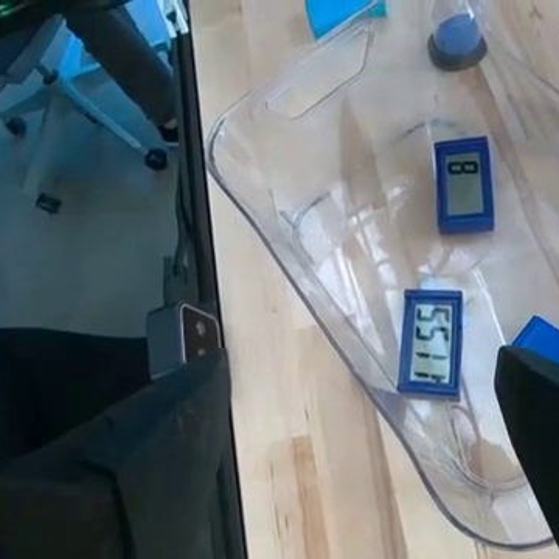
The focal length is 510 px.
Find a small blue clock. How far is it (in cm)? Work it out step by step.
Location: (465, 196)
Edge pixels: (437, 187), (491, 184)
Size in the image = √((491 - 437)² + (187 - 184)²) = 54 px
True size ≈ 3.4 cm
Distance from the camera = focal length × true size / size in the image = 510 × 3.4 / 54 = 32.1 cm
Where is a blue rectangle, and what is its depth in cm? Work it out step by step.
Location: (413, 387)
Edge pixels: (427, 396), (435, 291)
Size in the image = √((435 - 427)² + (396 - 291)²) = 105 px
True size ≈ 6.2 cm
Distance from the camera = focal length × true size / size in the image = 510 × 6.2 / 105 = 30.1 cm
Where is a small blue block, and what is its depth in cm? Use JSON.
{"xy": [541, 339], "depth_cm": 27.5}
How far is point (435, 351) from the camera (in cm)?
29.0
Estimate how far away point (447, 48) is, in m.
0.365
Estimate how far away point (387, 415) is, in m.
0.302
